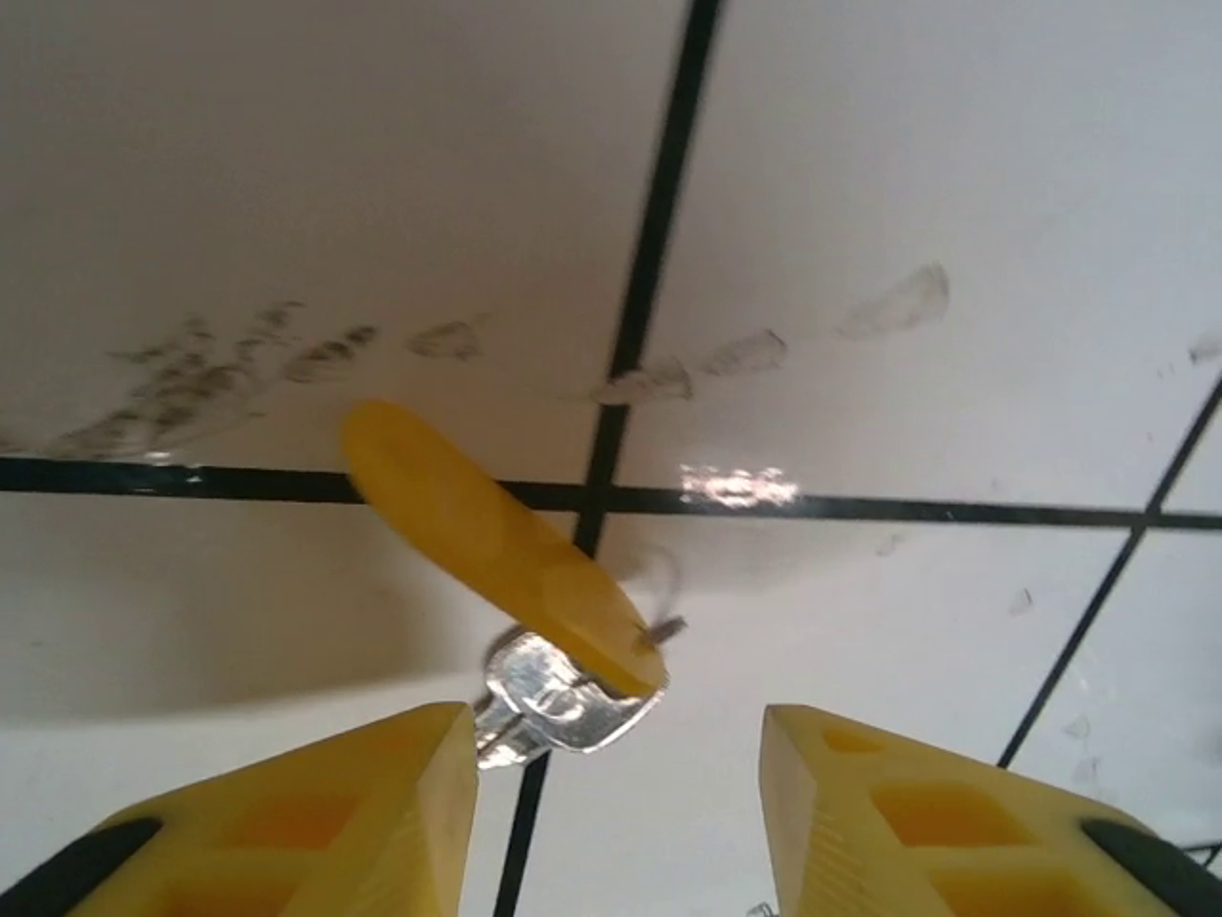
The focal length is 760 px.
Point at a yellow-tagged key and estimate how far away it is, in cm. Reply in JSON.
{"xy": [422, 486], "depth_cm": 7.6}
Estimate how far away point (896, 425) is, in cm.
10.3
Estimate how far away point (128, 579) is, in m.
0.08
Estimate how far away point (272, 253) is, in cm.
7.2
